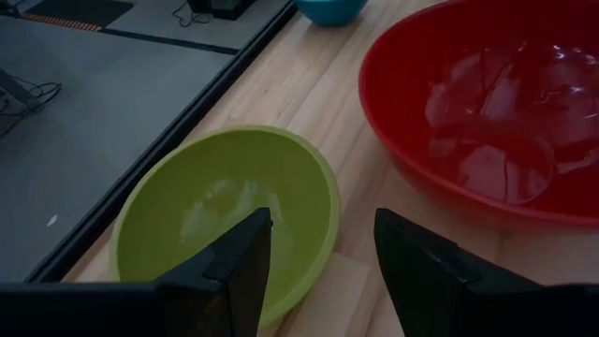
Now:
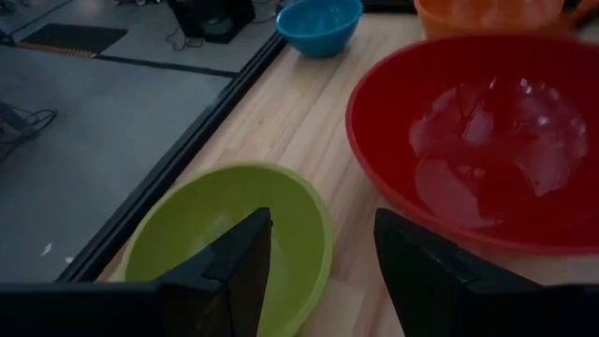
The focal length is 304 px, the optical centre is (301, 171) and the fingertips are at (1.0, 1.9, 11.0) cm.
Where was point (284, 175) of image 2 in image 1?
[291, 141]
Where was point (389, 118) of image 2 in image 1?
[404, 84]
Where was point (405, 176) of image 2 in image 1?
[420, 146]
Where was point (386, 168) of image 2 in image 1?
[400, 135]
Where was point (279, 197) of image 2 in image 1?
[285, 163]
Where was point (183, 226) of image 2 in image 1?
[181, 191]
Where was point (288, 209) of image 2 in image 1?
[294, 176]
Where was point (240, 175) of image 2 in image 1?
[243, 140]
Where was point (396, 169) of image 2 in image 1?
[410, 137]
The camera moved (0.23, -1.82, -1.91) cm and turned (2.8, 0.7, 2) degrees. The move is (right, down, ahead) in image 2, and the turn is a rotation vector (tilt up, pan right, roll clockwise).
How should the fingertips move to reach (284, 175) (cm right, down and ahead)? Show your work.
Match in image 1: (291, 141)
Lens distortion: small
Without the rotation = (291, 141) rotated by (-2.8, -0.7, -2) degrees = (287, 156)
Shift in y = 156 - 175 = -19 px
Pixels from centre = 156 - 171 = -15 px
Depth = (focal length × move down - pixels from centre × move ahead) / shift = (304 × (-1.82) - (-15) × (-1.91)) / (-19) = (-553.28 - 28.65) / (-19) = -581.93 / (-19) = 30.6 cm
Right of the camera = (x - centre x) × depth / focal length = (284 - 301) × 30.6 / 304 = -1.7 cm
Down from the camera = (y - centre y) × depth / focal length = (175 - 171) × 30.6 / 304 = 0.4 cm
From the fingertips = (right, down, depth) - fingertips = (-1.7, 0.4, 30.6) - (1.0, 1.9, 11.0) = (-2.7, -1.5, 19.6) cm
Is that point where the fingertips would close? no
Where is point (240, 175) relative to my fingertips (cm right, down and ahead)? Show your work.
Match in image 1: (243, 140)
Lens distortion: small
Without the rotation = (243, 140) rotated by (-2.8, -0.7, -2) degrees = (239, 157)
Shift in y = 157 - 175 = -18 px
Pixels from centre = 157 - 171 = -14 px
Depth = (focal length × move down - pixels from centre × move ahead) / shift = (304 × (-1.82) - (-14) × (-1.91)) / (-18) = (-553.28 - 26.74) / (-18) = -580.02 / (-18) = 32.2 cm
Right of the camera = (x - centre x) × depth / focal length = (240 - 301) × 32.2 / 304 = -6.5 cm
Down from the camera = (y - centre y) × depth / focal length = (175 - 171) × 32.2 / 304 = 0.4 cm
From the fingertips = (right, down, depth) - fingertips = (-6.5, 0.4, 32.2) - (1.0, 1.9, 11.0) = (-7.5, -1.5, 21.2) cm
Is that point where the fingertips would close? no
